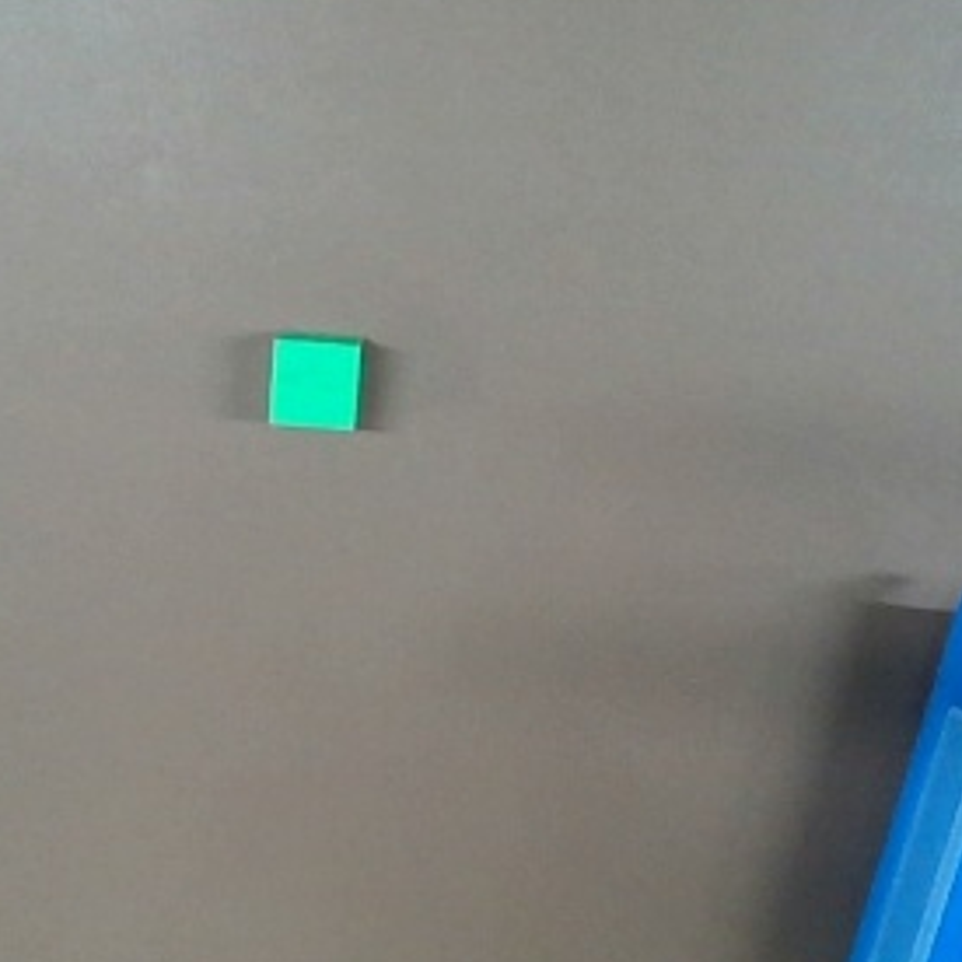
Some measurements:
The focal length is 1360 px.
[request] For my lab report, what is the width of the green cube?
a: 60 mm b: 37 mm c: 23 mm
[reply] b
